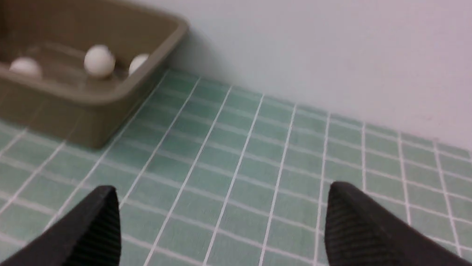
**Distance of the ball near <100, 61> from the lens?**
About 50.9 centimeters.

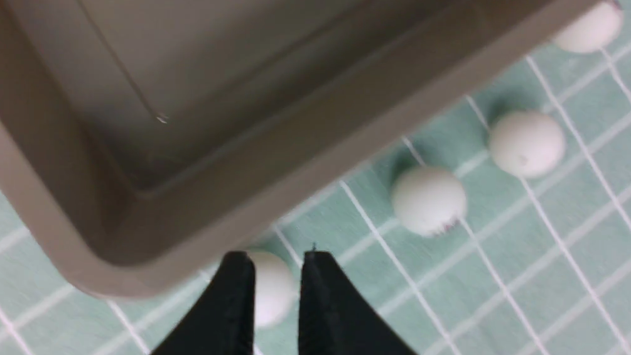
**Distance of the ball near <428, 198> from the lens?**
About 30.4 centimeters.

